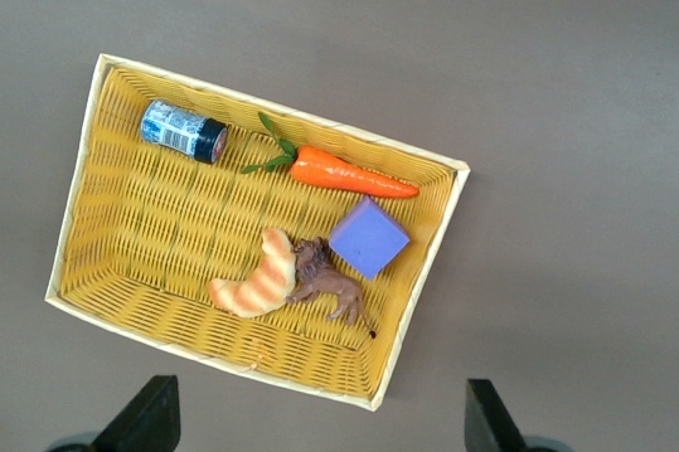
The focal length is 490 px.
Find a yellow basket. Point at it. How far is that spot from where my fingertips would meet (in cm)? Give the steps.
Where the fingertips would meet: pixel (327, 389), depth ≈ 16.4 cm
Yellow basket: pixel (159, 222), depth ≈ 56.8 cm
Ahead = object depth - fingertip depth = 56.8 - 16.4 = 40.4 cm
Right of the fingertips ≈ -22.3 cm
Down from the fingertips ≈ -4.8 cm
Distance = √(ahead² + right² + down²) = √(40.4² + (-22.3)² + (-4.8)²) = 46.4 cm
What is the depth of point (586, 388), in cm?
59.6
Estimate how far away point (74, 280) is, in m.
0.514
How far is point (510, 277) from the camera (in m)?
0.578
